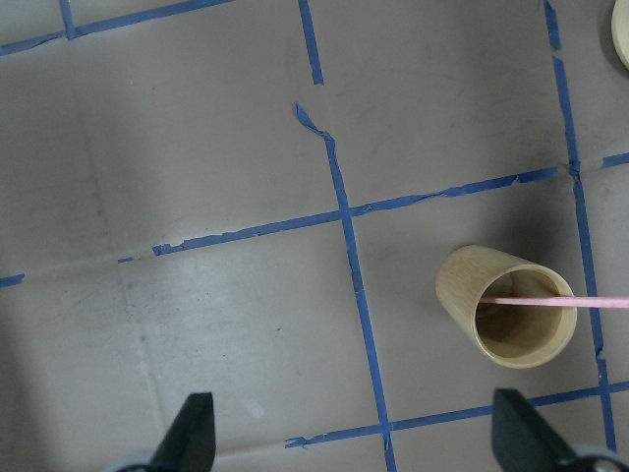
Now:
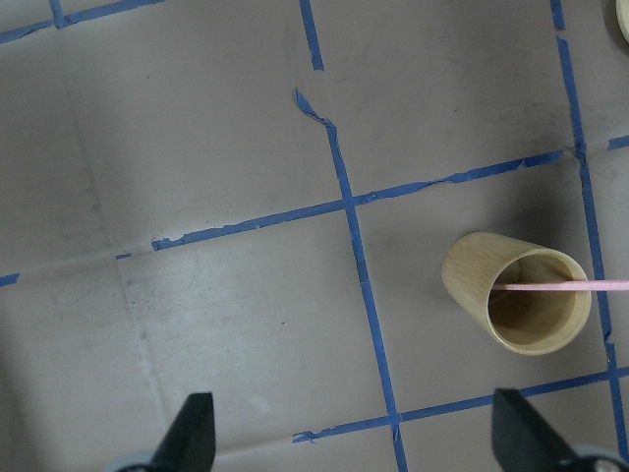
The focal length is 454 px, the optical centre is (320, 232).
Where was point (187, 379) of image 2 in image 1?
[183, 381]
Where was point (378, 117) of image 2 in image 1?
[376, 131]
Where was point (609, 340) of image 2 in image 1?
[601, 356]
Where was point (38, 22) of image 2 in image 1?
[51, 32]
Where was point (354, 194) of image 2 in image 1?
[350, 205]
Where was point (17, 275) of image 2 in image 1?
[22, 276]
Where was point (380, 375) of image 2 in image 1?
[373, 383]
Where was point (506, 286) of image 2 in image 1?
[496, 300]
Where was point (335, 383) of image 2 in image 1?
[328, 391]
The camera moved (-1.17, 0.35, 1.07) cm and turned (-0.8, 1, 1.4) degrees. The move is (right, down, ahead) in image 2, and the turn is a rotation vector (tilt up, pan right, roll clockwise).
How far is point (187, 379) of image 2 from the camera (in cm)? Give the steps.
Match in image 1: (183, 381)
Lens distortion: small
Without the rotation = (183, 381) rotated by (0.8, -1, -1.4) degrees = (179, 378)
Shift in x = 179 - 187 = -8 px, too small to triangulate
Estimated depth: about 49.1 cm
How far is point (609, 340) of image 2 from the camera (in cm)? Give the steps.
Match in image 1: (601, 356)
Lens distortion: small
Without the rotation = (601, 356) rotated by (0.8, -1, -1.4) degrees = (592, 341)
Shift in x = 592 - 609 = -17 px
Pixels from centre = 592 - 320 = 272 px
Depth = (focal length * move right - pixels from centre * move ahead) / shift = (454 * (-1.17) - 272 * 1.07) / (-17) = (-531.18 - 291.04) / (-17) = -822.22 / (-17) = 48.4 cm
